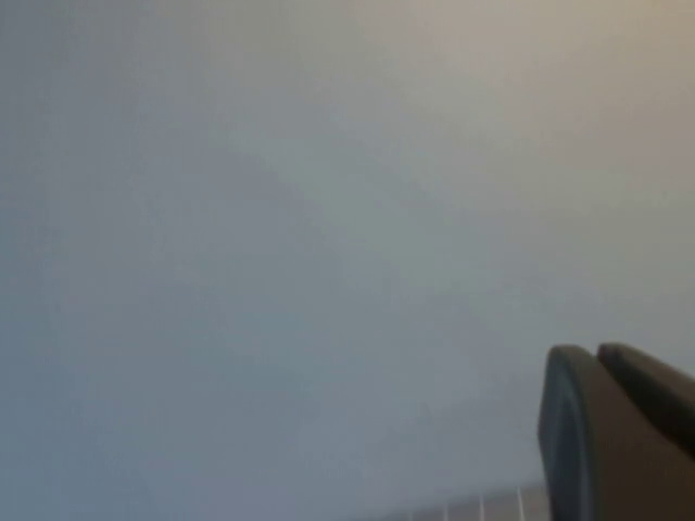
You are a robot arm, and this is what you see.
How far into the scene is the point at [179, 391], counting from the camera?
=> 59.9 cm
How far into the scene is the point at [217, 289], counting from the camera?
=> 56.6 cm
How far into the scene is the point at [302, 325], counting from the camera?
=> 56.7 cm
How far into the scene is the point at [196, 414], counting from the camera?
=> 60.4 cm
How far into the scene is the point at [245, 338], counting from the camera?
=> 57.6 cm
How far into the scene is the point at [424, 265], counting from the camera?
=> 54.0 cm
